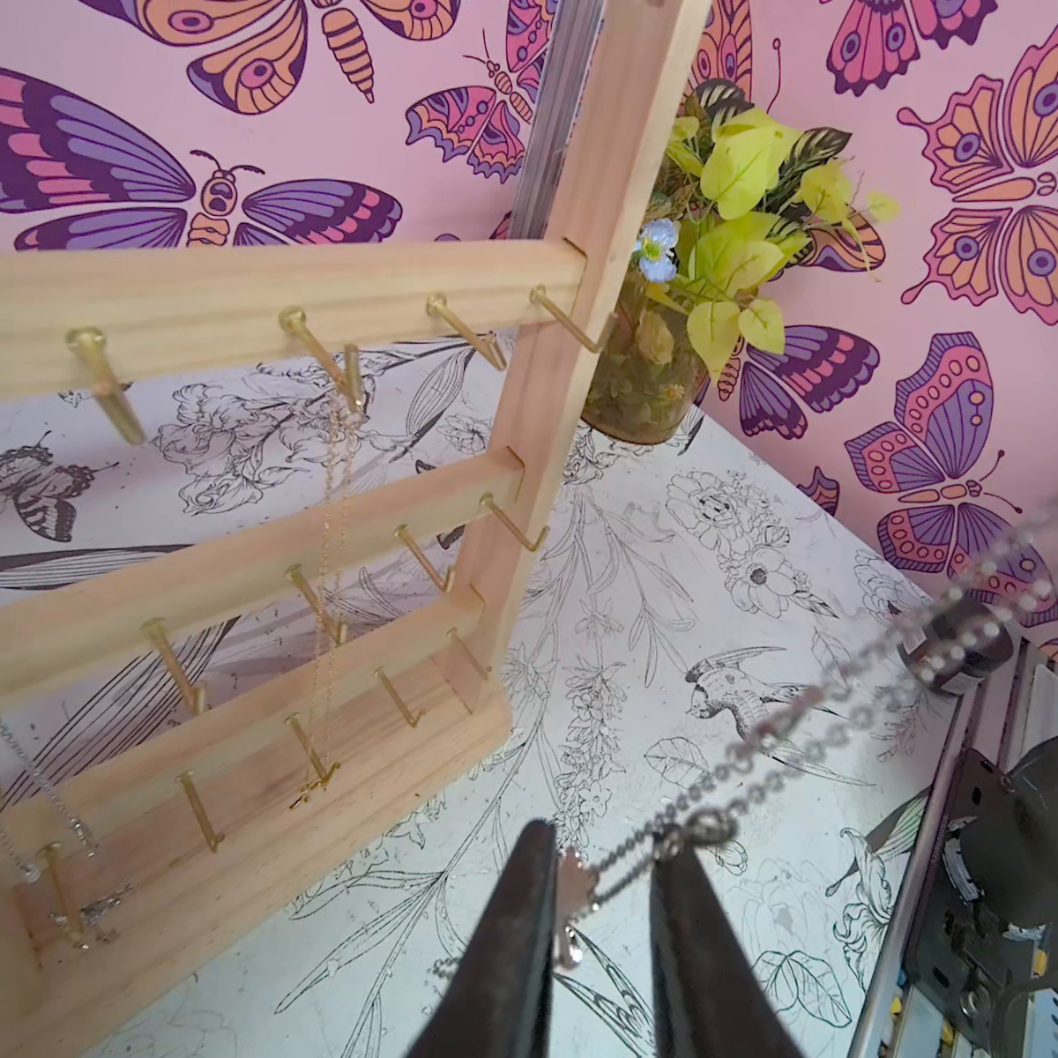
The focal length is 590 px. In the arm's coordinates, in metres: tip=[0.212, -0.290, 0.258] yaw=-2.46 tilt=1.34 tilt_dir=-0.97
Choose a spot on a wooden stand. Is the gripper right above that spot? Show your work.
Wooden stand: pixel (174, 294)
Going straight down, the gripper lands: below the image
Error right in the image ≈ -0.104 m
Error up in the image ≈ 0.087 m
Image right, in the arm's axes = (cos(yaw), sin(yaw)) = (cos(-2.46), sin(-2.46)) = (-0.777, -0.630)
Image up, in the arm's axes = (-sin(yaw), cos(yaw)) = (0.630, -0.777)
Move = error right × image right + error up × image up = -0.104 × (-0.777, -0.630) + 0.087 × (0.630, -0.777) = (0.136, -0.002) m
Goal = tip + move = (0.212, -0.290) + (0.136, -0.002) = (0.348, -0.292) m
Distance to move = √(0.136² + (-0.002)²) = 0.136 m
Lined up (within 0.02 m)? 0.136 ≥ 0.02, so no
